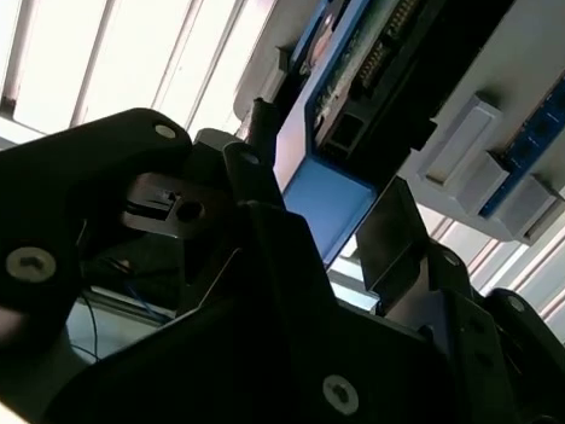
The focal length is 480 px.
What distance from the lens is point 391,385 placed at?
0.076 metres

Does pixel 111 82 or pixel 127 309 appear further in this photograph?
pixel 127 309

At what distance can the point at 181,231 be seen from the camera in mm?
103

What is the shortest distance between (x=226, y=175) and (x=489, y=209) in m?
0.214

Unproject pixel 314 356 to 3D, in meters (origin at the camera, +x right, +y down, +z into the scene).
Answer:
(0.004, 0.020, 0.067)

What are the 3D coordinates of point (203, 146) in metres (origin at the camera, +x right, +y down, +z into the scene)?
(-0.019, -0.015, 0.112)

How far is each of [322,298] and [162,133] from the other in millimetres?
53

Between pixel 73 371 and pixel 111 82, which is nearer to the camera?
pixel 73 371

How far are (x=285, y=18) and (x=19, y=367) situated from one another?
0.727ft

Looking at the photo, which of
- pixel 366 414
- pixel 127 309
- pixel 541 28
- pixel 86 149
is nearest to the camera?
pixel 366 414

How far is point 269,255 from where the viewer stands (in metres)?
0.082

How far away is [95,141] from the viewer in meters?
0.093

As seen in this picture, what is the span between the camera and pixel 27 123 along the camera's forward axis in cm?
28.4

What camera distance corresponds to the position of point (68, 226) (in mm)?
74

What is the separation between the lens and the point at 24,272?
64 millimetres

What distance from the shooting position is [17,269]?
0.064 meters

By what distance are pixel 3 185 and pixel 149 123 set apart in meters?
0.036

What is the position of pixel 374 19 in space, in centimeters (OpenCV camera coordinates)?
(2.4, -4.9, 12.0)

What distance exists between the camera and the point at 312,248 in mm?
88

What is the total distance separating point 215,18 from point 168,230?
18.3 cm

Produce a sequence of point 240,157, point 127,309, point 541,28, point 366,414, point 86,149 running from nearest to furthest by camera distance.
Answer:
point 366,414
point 86,149
point 240,157
point 541,28
point 127,309

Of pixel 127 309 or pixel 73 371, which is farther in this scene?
pixel 127 309

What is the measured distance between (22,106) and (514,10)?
278mm
